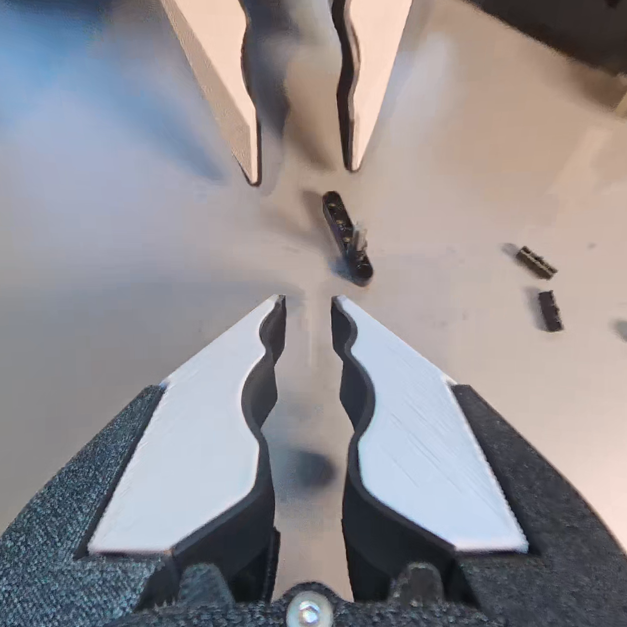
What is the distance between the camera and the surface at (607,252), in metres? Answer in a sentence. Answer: Measured from the camera, the surface at (607,252) is 0.170 m away.
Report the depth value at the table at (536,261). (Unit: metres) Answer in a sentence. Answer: The z-distance from the camera to the table at (536,261) is 0.165 m.
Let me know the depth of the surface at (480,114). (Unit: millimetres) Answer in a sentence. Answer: Looking through the camera, the surface at (480,114) is about 186 mm away.
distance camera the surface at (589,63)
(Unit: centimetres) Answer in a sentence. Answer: The camera sees the surface at (589,63) at a depth of 18.9 cm.
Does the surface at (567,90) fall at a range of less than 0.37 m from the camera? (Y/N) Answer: Y
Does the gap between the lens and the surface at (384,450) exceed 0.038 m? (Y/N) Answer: Y
